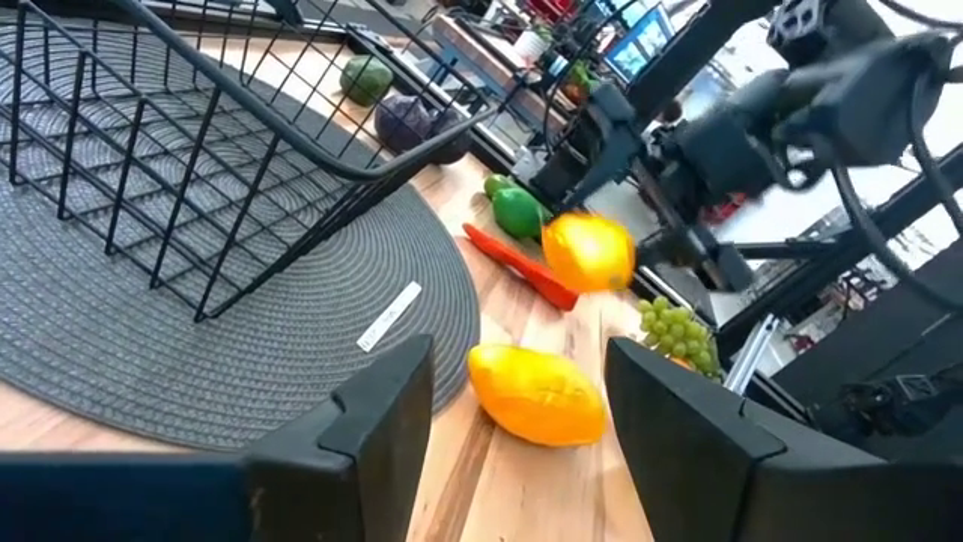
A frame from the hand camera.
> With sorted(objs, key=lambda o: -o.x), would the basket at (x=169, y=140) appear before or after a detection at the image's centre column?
after
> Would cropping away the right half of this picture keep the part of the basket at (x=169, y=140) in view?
yes
